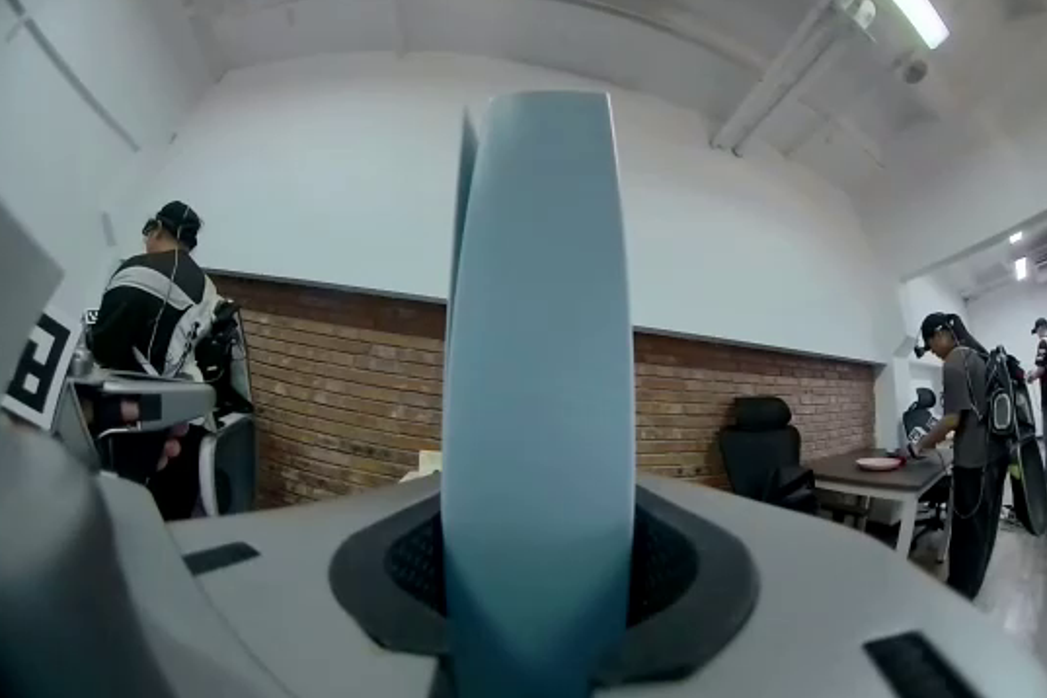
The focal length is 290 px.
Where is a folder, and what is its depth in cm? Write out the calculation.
Position in the image: (529, 418)
Endpoints: (445, 430), (634, 430)
Span in pixels = 634 - 445 = 189 px
Real span: about 5.1 cm
Depth = focal length * real span / span in pixels = 290 * 5.1 / 189 = 7.8 cm
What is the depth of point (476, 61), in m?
1.411
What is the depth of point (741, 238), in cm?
144.8
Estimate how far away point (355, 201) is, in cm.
109.1
